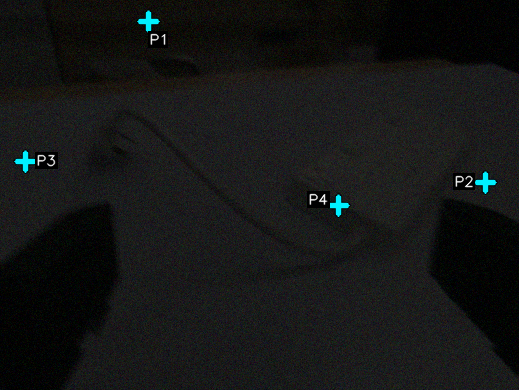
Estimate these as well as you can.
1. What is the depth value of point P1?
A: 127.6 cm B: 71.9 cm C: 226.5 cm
A
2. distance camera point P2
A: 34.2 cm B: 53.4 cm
A
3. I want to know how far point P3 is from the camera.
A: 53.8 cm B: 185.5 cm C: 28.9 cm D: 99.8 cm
C
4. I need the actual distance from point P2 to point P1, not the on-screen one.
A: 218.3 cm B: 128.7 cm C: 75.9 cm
B
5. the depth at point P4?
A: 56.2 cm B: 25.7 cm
B
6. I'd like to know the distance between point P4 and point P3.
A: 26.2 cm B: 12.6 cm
A
